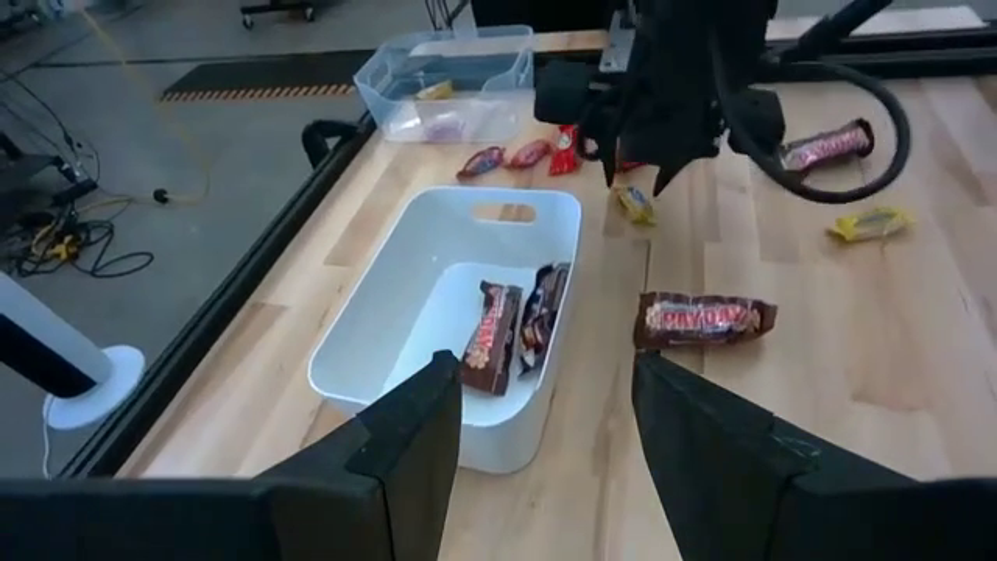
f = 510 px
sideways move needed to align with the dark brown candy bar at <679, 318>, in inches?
4.4 inches to the right.

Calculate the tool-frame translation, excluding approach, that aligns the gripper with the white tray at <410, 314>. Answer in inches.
The alignment correction needed for the white tray at <410, 314> in the gripper's own frame is 3.4 inches to the left and 4.2 inches down.

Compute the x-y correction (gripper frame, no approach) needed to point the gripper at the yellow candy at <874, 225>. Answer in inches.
It's 11.2 inches to the right and 1.4 inches down in the gripper's frame.

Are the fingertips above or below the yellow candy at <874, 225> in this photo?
In the photo, the fingertips are below the yellow candy at <874, 225>.

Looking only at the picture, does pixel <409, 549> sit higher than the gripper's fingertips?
No.

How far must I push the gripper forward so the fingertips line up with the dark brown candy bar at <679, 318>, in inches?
That'd be 8.9 inches.

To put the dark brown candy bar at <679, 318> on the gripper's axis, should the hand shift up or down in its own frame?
Move down.

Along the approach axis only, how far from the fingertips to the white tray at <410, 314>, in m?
It's 0.280 meters.

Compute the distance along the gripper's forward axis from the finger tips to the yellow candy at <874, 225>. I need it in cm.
Looks like 29.4 centimeters.

